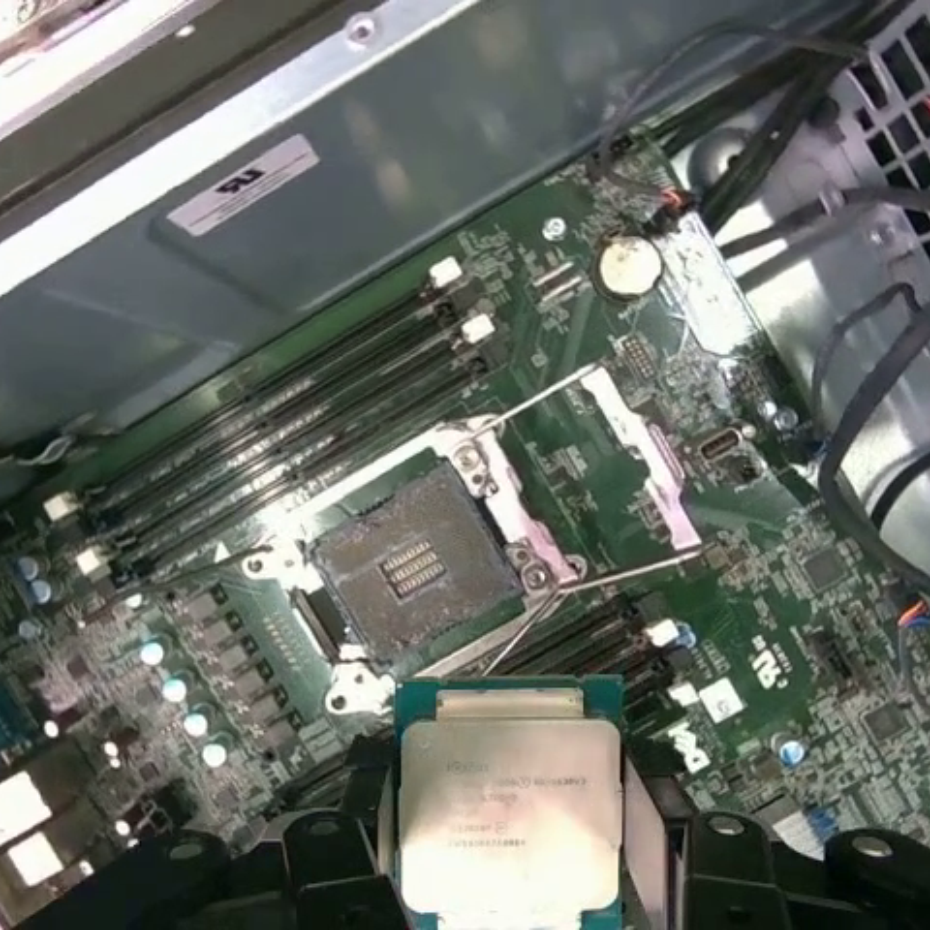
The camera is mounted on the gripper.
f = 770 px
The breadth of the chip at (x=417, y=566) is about 5.8 centimeters.
